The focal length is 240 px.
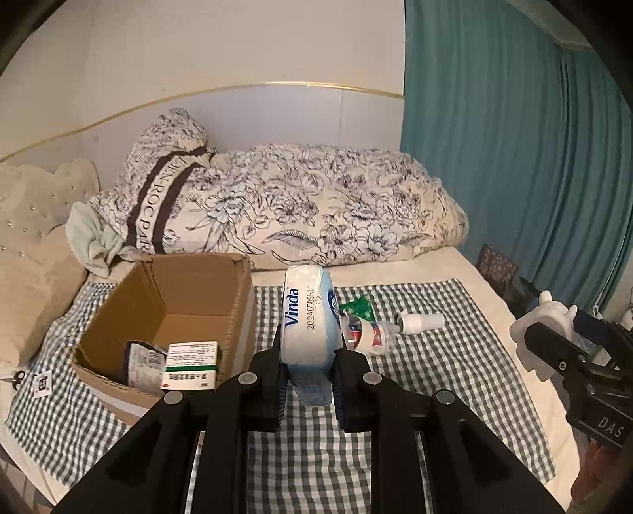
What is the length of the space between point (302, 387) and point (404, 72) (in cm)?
145.9

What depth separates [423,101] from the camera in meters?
0.995

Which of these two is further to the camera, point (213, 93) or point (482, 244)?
point (482, 244)

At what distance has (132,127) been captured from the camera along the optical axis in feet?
3.277

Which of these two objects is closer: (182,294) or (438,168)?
(182,294)

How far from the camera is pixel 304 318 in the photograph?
0.094m

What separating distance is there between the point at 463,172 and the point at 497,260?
0.807 meters

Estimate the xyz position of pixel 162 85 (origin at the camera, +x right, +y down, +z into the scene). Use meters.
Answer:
(-0.818, -1.048, 0.890)

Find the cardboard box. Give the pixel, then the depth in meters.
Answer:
(190, 285), 0.432 meters

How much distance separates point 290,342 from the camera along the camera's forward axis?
0.088m

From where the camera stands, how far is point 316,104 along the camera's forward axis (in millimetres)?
1022

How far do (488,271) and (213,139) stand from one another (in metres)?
2.104

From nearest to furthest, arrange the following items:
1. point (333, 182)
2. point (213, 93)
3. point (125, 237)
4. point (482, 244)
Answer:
point (125, 237) → point (333, 182) → point (213, 93) → point (482, 244)

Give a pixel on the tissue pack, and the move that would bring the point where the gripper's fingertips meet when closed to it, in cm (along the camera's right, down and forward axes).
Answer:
(306, 316), offset (0.0, -1.7, -3.6)

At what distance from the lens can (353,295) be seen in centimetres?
54.7

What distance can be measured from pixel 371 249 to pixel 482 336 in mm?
362

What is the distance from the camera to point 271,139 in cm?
112.4

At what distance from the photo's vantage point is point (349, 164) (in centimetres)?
79.2

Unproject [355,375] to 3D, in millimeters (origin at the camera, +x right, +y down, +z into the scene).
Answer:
(17, 38, 82)
